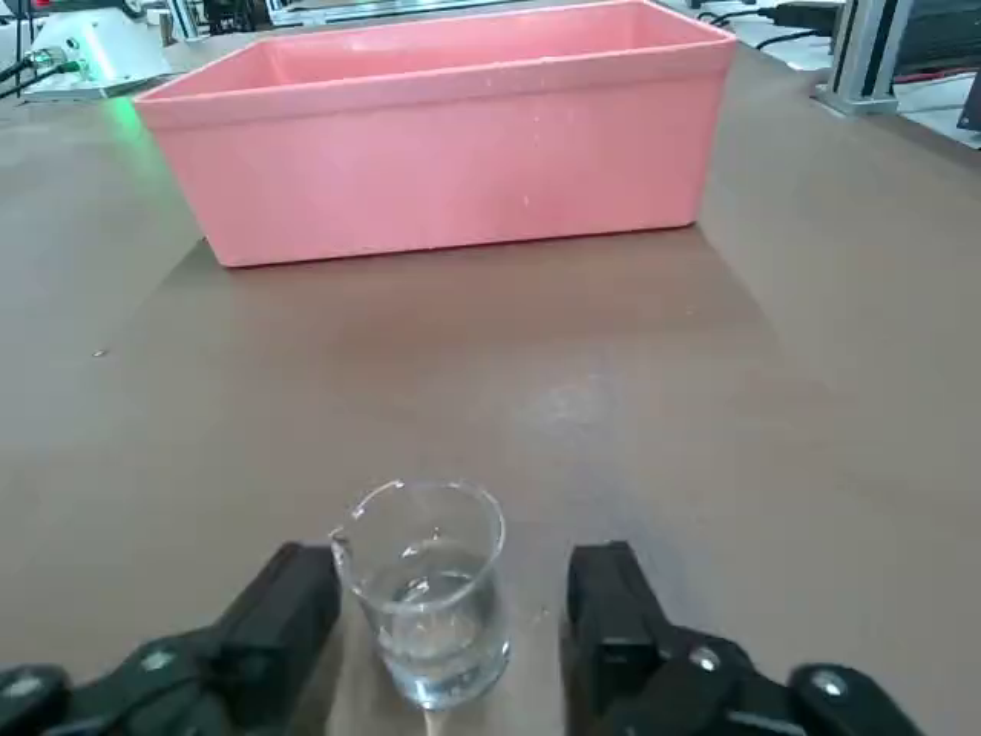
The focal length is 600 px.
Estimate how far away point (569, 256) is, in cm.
34.7
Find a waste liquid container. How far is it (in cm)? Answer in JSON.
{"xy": [446, 123], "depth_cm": 31.5}
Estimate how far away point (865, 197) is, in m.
0.380
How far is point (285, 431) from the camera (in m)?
0.242
